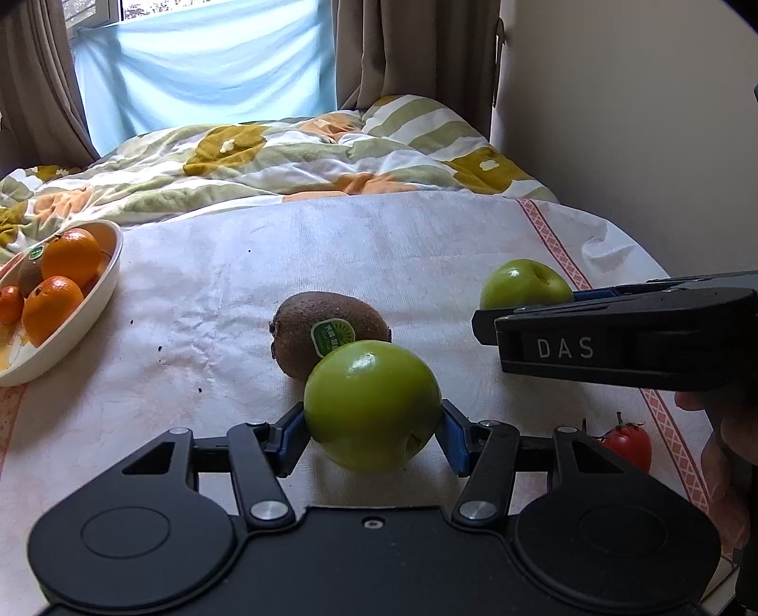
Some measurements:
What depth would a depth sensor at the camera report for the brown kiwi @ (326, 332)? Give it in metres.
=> 0.169
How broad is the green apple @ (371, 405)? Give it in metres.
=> 0.051
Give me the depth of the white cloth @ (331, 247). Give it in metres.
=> 0.279
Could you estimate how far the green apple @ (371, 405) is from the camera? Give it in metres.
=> 0.115
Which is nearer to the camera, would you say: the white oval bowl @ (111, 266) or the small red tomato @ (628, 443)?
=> small red tomato
